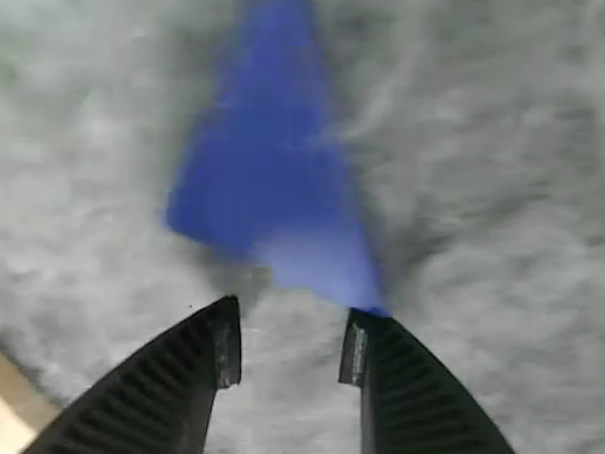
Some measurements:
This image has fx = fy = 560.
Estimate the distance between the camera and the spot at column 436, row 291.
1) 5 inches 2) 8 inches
1

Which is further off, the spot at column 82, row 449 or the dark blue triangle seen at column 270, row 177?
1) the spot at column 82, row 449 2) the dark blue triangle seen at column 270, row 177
2

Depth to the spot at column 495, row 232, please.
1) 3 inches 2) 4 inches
2

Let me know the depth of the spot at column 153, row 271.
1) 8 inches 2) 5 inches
2

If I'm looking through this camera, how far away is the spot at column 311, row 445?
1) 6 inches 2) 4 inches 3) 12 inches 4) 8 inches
1

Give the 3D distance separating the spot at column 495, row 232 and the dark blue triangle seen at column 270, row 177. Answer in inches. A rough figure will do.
2 inches.

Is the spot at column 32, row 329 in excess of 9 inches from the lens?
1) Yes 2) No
2

